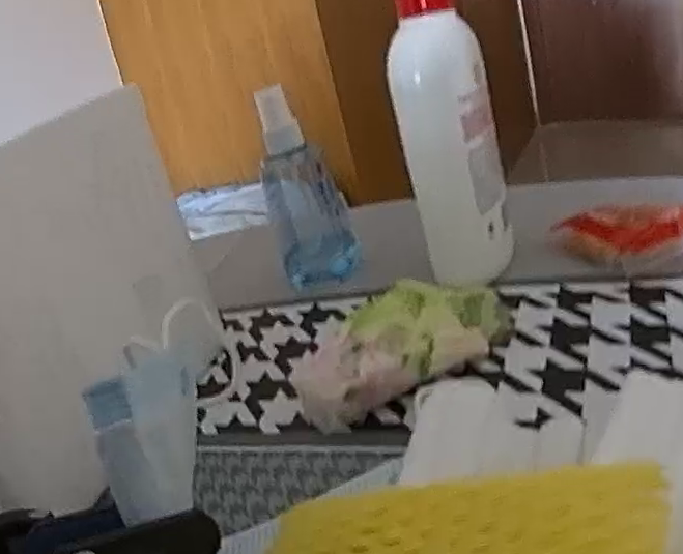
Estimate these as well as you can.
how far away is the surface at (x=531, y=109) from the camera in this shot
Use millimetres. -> Approx. 3477 millimetres
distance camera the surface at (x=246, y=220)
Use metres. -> Approx. 1.399 metres
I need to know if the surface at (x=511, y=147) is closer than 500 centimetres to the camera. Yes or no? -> Yes
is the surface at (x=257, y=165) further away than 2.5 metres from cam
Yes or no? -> No
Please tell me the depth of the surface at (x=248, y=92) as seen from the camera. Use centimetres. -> Approx. 148.4 centimetres
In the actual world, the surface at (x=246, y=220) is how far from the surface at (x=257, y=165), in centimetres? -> Approx. 23.2 centimetres
